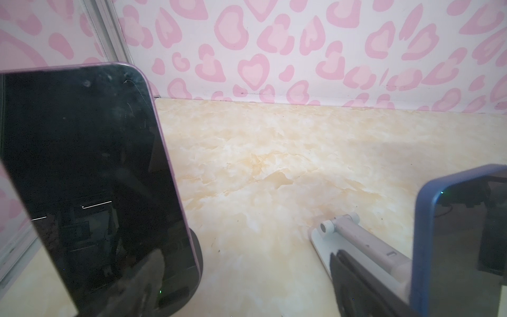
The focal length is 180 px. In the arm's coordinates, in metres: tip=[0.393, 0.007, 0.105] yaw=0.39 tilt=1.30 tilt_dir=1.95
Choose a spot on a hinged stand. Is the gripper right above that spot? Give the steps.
Hinged stand: at (353, 236)
Where the gripper would land: (240, 306)
Gap right in the image ≈ 0.106 m
Gap up in the image ≈ 0.042 m
Image right, in the arm's axes = (cos(yaw), sin(yaw)) = (cos(0.39), sin(0.39)) = (0.925, 0.380)
Image up, in the arm's axes = (-sin(yaw), cos(yaw)) = (-0.380, 0.925)
Move = gap right · image right + gap up · image up = 0.106 · (0.925, 0.380) + 0.042 · (-0.380, 0.925) = (0.082, 0.079) m
Goal = tip + move = (0.393, 0.007) + (0.082, 0.079) = (0.475, 0.086) m
Length of the move = √(0.082² + 0.079²) = 0.114 m
Lined up (within 0.02 m)? 0.114 ≥ 0.02, so no
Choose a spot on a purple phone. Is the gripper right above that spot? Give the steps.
Purple phone: at (90, 178)
Where the gripper would land: (240, 306)
Gap right in the image ≈ -0.084 m
Gap up in the image ≈ 0.028 m
Image right, in the arm's axes = (cos(yaw), sin(yaw)) = (cos(0.39), sin(0.39)) = (0.925, 0.380)
Image up, in the arm's axes = (-sin(yaw), cos(yaw)) = (-0.380, 0.925)
Move = gap right · image right + gap up · image up = -0.084 · (0.925, 0.380) + 0.028 · (-0.380, 0.925) = (-0.088, -0.006) m
Goal = tip + move = (0.393, 0.007) + (-0.088, -0.006) = (0.305, 0.001) m
Length of the move = √((-0.088)² + (-0.006)²) = 0.088 m
Lined up (within 0.02 m)? 0.088 ≥ 0.02, so no
